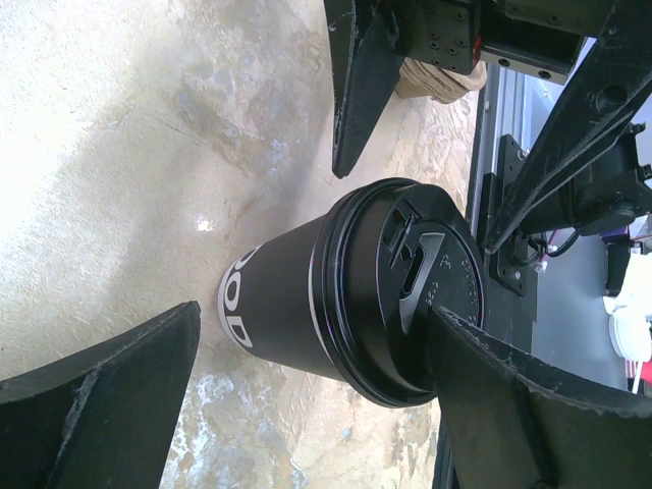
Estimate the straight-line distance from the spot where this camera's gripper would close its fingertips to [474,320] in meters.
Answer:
0.073

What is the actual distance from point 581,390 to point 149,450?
10.4cm

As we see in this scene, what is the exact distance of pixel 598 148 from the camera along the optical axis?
0.175m

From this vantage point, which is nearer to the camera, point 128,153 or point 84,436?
point 84,436

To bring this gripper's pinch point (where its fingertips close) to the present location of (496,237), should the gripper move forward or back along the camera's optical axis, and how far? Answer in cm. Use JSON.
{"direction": "forward", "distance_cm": 2.9}

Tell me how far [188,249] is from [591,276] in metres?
0.684

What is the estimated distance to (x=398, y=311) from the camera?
133mm

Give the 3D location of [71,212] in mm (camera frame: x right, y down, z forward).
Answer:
(-118, -16, 177)

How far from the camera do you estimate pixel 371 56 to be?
0.190 meters

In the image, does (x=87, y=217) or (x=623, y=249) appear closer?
(x=87, y=217)

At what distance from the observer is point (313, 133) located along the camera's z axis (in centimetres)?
28.7

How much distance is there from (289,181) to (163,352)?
17.0 centimetres

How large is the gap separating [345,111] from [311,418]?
0.183 m

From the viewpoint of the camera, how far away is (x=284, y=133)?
270 mm

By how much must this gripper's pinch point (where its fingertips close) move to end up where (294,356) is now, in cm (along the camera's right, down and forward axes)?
(-0.7, 1.9, 1.1)

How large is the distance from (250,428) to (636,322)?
28.71 inches

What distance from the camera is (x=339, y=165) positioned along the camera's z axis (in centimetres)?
21.2

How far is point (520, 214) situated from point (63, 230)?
19.9cm

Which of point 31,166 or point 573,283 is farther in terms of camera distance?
point 573,283

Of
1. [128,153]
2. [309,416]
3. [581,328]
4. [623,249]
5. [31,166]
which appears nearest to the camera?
[31,166]

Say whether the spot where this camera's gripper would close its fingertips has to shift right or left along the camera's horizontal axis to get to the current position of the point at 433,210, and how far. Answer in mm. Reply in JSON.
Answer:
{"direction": "right", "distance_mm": 48}

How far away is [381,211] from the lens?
0.137 metres

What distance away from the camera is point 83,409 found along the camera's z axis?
0.077 m

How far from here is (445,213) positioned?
0.533ft

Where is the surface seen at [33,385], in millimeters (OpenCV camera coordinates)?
(-56, 26, 73)

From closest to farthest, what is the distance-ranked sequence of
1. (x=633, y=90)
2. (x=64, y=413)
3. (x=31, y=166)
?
(x=64, y=413) → (x=633, y=90) → (x=31, y=166)

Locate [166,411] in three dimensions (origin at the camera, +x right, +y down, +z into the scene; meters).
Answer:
(-0.049, 0.048, 0.116)
